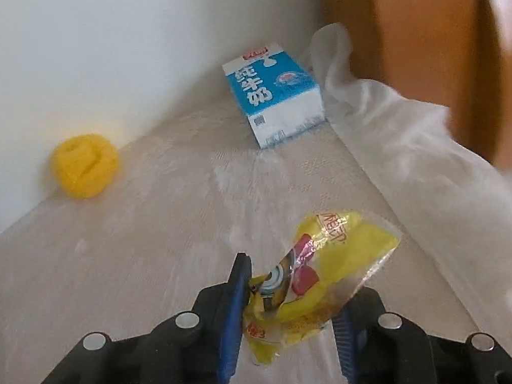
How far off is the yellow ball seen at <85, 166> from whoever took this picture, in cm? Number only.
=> 24.5
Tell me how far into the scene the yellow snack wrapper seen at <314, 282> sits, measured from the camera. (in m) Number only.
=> 0.092
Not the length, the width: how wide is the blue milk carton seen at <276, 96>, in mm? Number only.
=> 58
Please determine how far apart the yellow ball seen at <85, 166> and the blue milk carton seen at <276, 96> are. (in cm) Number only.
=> 18.7
